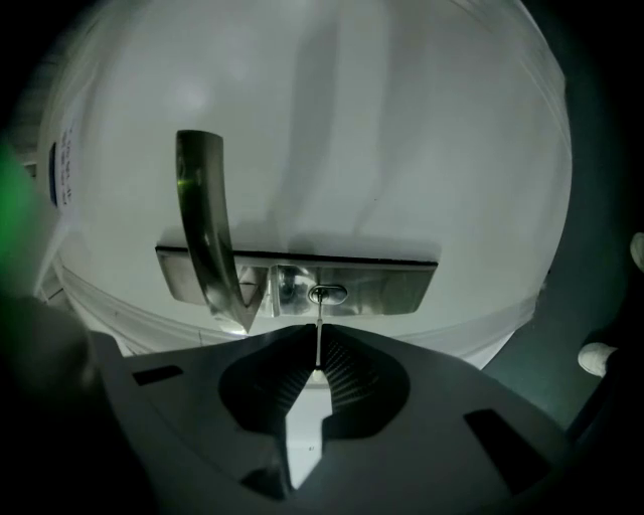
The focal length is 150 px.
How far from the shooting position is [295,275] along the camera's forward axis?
13.9 centimetres

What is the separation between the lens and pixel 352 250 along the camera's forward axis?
14.3 cm

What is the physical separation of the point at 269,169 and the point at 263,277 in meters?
0.095

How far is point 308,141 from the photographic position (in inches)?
4.08

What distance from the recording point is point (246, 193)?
0.116 metres

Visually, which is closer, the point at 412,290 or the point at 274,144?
the point at 274,144

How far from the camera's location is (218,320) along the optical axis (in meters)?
0.087

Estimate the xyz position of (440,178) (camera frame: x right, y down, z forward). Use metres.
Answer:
(0.115, -0.074, 0.118)

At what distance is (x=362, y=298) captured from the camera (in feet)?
0.515

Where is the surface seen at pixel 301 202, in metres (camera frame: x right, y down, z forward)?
(-0.017, -0.043, 0.123)

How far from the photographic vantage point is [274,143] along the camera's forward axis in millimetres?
102

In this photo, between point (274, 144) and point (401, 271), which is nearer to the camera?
point (274, 144)

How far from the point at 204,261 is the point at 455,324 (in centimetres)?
37.3

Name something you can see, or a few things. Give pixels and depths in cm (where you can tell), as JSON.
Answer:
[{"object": "door handle", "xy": [206, 232], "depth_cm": 6.6}, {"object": "keyhole", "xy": [329, 295], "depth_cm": 15.1}, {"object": "key", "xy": [318, 338]}]

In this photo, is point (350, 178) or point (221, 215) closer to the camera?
point (221, 215)

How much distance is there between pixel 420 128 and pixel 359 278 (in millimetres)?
153

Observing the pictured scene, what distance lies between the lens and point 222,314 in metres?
0.084

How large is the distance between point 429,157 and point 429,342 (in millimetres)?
295
